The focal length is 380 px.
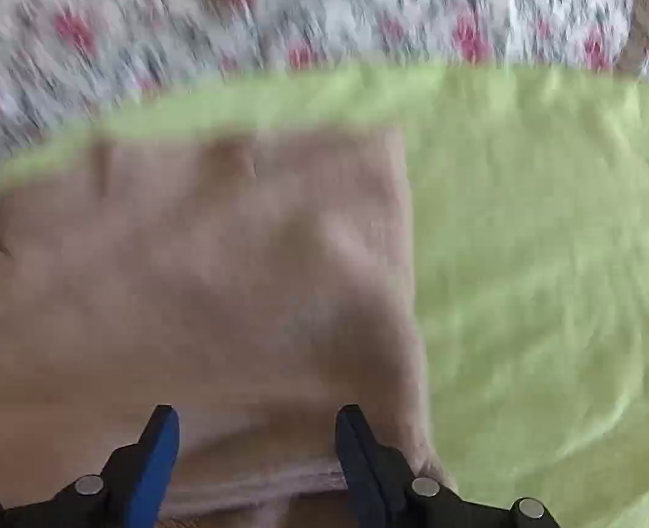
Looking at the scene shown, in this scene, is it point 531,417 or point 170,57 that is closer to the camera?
point 531,417

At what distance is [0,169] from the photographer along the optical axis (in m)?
0.296

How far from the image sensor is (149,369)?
0.519 feet

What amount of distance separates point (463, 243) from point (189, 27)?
0.258 metres

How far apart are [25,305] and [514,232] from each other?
291 mm

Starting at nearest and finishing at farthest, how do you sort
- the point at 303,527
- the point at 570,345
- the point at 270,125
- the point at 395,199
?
1. the point at 303,527
2. the point at 570,345
3. the point at 395,199
4. the point at 270,125

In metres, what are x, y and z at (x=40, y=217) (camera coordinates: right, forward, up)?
(-0.209, 0.224, 0.044)

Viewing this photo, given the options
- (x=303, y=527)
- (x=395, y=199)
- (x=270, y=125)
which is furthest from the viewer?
(x=270, y=125)

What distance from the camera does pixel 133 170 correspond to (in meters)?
0.224

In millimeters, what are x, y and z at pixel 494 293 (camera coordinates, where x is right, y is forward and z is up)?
(77, 159, -11)

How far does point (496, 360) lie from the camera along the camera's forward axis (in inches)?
5.61

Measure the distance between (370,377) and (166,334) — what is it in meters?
0.099

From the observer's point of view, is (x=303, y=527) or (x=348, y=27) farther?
(x=348, y=27)

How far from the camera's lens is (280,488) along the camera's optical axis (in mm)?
118

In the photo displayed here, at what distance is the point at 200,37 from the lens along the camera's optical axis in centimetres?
25.9

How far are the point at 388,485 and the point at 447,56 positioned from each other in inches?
12.49

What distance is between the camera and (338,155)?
0.203 m

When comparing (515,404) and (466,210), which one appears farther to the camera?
(466,210)

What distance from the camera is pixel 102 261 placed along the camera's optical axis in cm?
19.6

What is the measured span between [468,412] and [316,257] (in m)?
0.092

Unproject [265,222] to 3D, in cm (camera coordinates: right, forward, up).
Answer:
(-2.9, 18.7, 2.1)

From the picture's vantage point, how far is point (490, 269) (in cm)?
16.6

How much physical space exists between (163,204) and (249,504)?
0.566 feet
